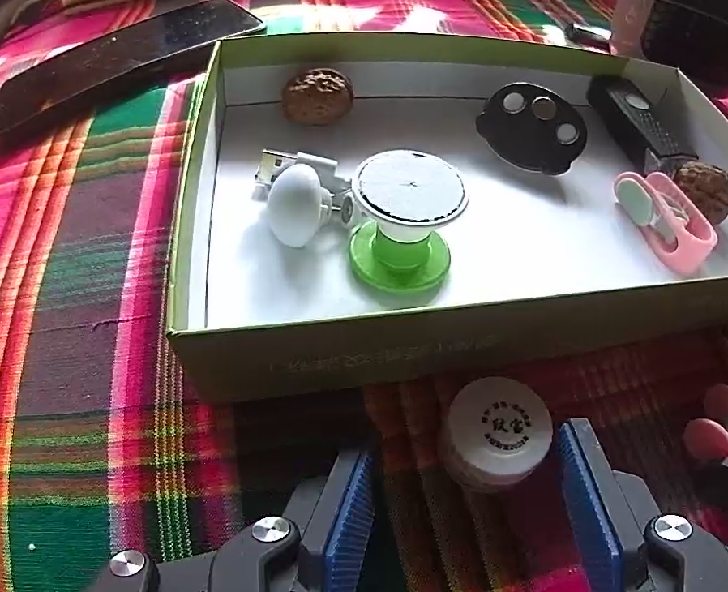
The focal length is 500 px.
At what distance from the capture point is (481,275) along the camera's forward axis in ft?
0.541

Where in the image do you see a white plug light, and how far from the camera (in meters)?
[299, 201], 0.150 meters

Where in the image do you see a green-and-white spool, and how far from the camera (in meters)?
[400, 233], 0.142 meters

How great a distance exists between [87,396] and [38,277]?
0.057 metres

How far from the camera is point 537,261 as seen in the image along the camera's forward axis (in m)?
0.170

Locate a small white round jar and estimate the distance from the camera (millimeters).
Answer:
(498,432), 113 millimeters

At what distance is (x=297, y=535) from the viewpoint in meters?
0.079

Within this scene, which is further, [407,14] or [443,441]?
[407,14]

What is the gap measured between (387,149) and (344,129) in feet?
0.073

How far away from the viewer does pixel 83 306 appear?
152mm

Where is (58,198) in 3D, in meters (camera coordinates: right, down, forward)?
(-0.132, -0.040, 0.181)

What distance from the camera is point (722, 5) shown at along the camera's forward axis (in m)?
0.220

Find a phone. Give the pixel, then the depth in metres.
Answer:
(121,59), 0.230 metres

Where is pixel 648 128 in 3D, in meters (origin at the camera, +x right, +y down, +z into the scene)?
(0.129, -0.081, 0.197)

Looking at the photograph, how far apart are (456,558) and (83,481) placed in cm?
10.4

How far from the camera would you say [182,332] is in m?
0.103

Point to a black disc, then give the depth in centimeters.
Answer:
(534,128), 19.4 centimeters

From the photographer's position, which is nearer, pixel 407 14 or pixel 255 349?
pixel 255 349

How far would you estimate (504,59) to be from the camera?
21.4 cm

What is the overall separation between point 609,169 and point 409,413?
0.154 metres

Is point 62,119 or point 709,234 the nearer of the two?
point 709,234

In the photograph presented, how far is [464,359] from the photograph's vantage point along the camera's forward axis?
13.4 cm
